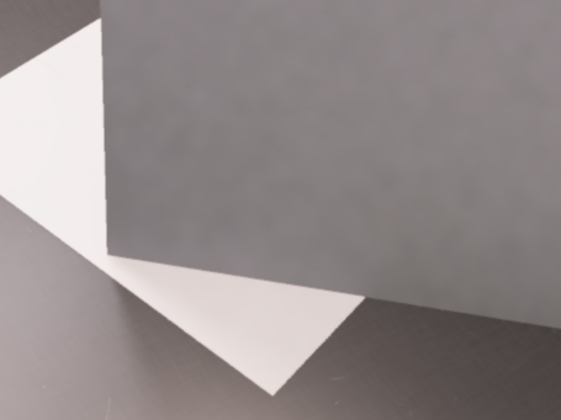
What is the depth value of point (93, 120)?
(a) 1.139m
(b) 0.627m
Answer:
(b)
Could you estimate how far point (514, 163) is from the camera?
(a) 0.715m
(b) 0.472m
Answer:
(b)
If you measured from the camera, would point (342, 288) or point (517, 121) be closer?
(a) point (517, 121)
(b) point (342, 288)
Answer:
(a)
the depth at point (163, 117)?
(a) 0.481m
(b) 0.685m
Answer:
(a)
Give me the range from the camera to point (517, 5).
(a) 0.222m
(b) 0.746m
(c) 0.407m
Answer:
(c)
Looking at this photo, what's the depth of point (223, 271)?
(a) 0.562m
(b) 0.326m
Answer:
(a)
